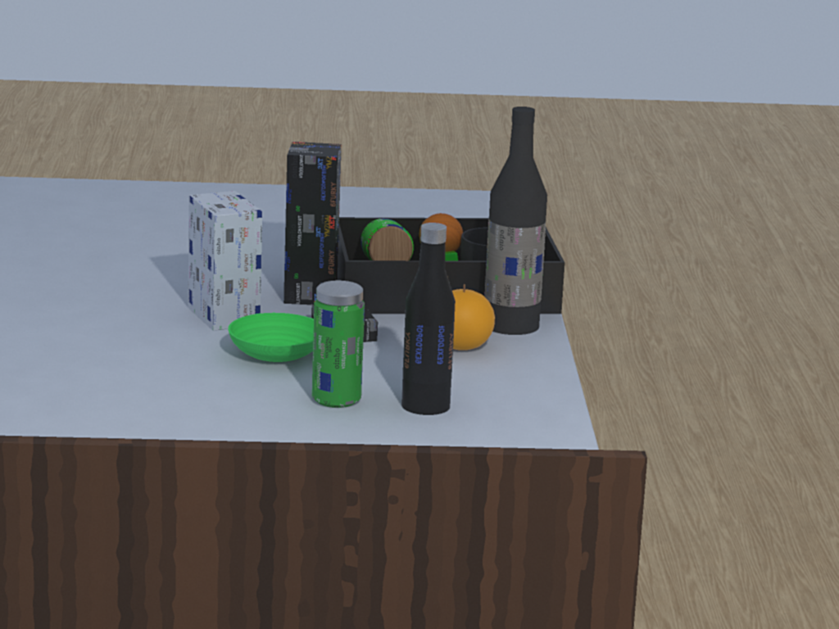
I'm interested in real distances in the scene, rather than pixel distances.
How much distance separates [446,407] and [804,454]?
7.027ft

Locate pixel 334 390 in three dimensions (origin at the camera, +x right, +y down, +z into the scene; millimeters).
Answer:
(-103, 92, 2802)

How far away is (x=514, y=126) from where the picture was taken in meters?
3.018

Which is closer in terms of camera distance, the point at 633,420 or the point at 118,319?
the point at 118,319

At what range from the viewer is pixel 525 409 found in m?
2.838

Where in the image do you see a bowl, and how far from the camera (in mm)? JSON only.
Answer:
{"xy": [274, 336], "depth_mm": 3017}

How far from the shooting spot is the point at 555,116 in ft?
24.082

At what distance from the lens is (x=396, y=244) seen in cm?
316.3

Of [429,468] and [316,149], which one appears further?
[316,149]

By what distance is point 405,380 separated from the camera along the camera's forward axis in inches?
110.49

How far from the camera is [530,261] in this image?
3056mm

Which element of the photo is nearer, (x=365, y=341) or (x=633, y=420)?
(x=365, y=341)

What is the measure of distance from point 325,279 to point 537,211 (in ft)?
1.043

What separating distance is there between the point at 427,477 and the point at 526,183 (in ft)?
2.362

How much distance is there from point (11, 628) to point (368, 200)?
1345mm

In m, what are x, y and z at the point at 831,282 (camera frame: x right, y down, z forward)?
(1.050, -0.083, 5.888)

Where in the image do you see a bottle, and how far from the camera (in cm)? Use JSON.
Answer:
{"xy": [517, 234], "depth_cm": 303.8}

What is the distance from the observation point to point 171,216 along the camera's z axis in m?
3.518

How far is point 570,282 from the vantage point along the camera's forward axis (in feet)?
19.019
